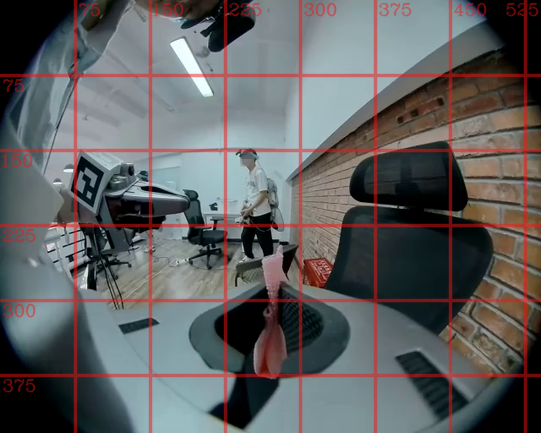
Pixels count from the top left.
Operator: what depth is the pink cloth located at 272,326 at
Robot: 0.09 m
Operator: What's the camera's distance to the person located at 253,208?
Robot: 1.69 m
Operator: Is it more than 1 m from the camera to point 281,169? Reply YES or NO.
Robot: YES
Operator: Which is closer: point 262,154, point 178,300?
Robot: Point 178,300
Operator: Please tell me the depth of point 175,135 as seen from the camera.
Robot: 2.59 m
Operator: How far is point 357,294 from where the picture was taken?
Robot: 0.38 m
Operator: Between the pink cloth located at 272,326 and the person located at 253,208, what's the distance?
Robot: 1.63 m
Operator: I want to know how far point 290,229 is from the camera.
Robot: 2.85 m
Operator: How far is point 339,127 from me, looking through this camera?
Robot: 0.60 m
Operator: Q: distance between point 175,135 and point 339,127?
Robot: 3.98 m
